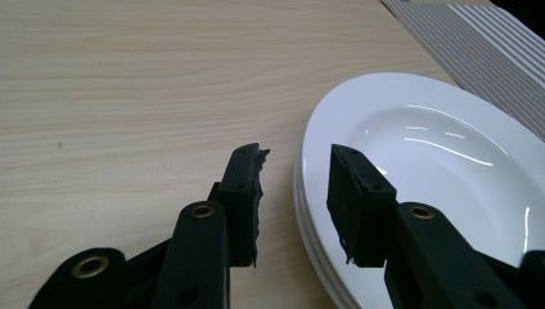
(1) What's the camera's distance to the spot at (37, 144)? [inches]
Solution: about 7.4 in
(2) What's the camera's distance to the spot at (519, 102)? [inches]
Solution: about 13.8 in
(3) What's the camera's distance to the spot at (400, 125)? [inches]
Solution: about 8.9 in
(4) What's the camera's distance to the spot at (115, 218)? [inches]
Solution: about 6.7 in
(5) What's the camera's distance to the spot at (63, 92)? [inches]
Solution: about 8.5 in
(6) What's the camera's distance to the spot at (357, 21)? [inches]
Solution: about 15.1 in
